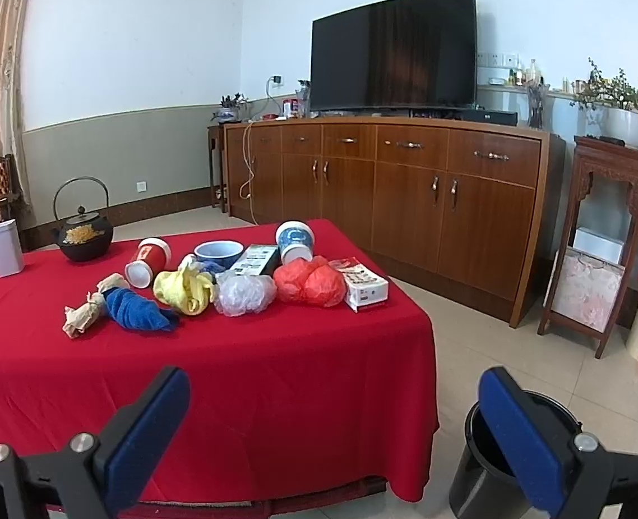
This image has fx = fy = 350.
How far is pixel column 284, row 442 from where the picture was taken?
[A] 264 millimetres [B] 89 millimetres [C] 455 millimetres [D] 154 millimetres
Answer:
[C]
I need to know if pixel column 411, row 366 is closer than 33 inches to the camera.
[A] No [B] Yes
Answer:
[B]
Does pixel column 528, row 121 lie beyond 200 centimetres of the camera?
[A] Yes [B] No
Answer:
[B]
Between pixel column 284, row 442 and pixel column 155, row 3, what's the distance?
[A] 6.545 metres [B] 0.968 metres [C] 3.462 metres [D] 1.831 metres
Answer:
[C]
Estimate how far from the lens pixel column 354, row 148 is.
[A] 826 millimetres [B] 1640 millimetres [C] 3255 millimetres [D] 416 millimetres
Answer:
[B]
